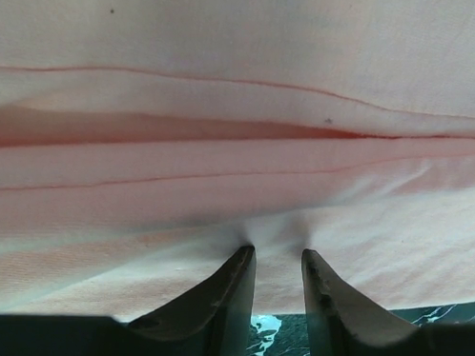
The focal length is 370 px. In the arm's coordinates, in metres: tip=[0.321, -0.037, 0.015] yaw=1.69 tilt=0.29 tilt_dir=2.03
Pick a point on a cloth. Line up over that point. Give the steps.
Cloth: pixel (384, 124)
Spot straight below the gripper: (275, 253)
Offset right in the image ≈ 0.034 m
Offset up in the image ≈ 0.057 m
Image right, in the arm's axes = (cos(yaw), sin(yaw)) = (cos(1.69), sin(1.69)) = (-0.119, 0.993)
Image up, in the arm's axes = (-sin(yaw), cos(yaw)) = (-0.993, -0.119)
Move = offset right × image right + offset up × image up = 0.034 × (-0.119, 0.993) + 0.057 × (-0.993, -0.119) = (-0.061, 0.027) m
Goal = tip + move = (0.321, -0.037) + (-0.061, 0.027) = (0.260, -0.010) m
Length of the move = √((-0.061)² + 0.027²) = 0.067 m
Lined up to begin with (within 0.02 m)? 0.067 ≥ 0.02, so no
